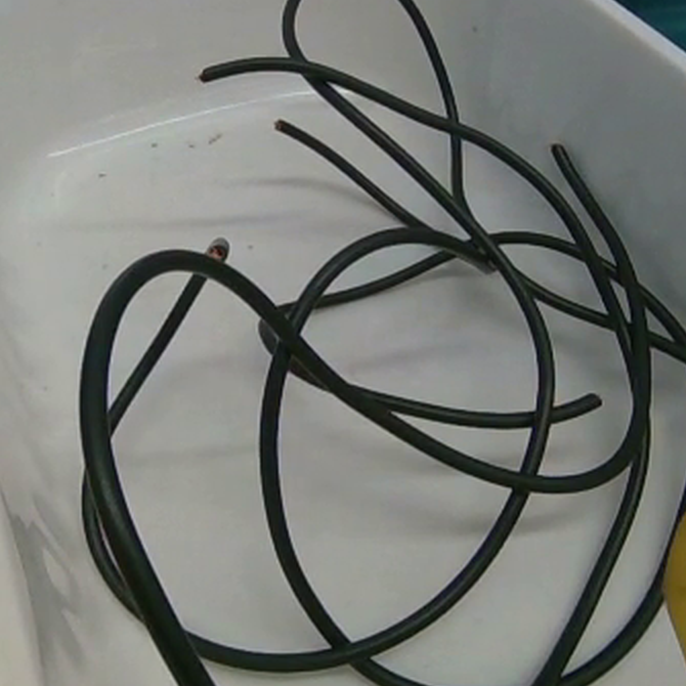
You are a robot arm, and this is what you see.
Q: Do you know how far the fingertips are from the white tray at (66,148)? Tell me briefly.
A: About 16.8cm straight-line.
